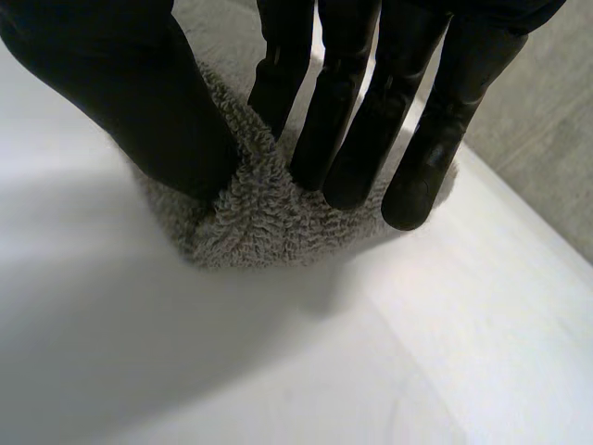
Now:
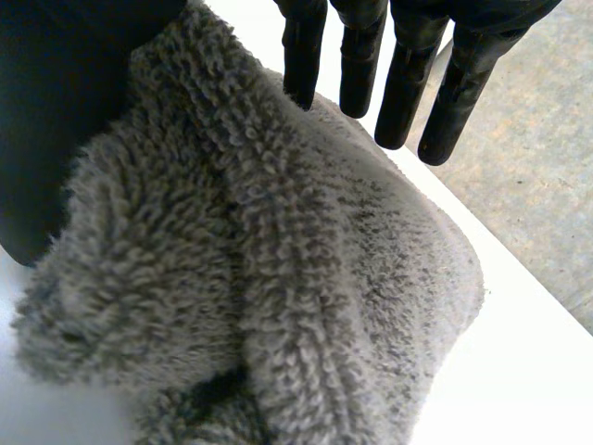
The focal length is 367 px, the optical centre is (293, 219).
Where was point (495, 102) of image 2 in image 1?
out of view
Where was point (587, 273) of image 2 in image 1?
[513, 135]
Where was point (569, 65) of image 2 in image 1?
out of view
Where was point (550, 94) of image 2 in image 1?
out of view
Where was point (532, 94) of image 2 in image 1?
out of view
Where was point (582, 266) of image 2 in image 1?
[509, 128]
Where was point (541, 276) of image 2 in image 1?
[473, 144]
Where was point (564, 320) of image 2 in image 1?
[489, 179]
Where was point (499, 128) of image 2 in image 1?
out of view
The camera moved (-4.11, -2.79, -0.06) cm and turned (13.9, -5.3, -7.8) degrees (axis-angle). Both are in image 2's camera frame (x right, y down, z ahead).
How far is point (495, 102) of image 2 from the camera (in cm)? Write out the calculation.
In image 1: out of view, so can't triangulate
Depth ~ 73.6 cm
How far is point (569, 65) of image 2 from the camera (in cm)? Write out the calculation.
In image 1: out of view, so can't triangulate
Depth ~ 65.0 cm
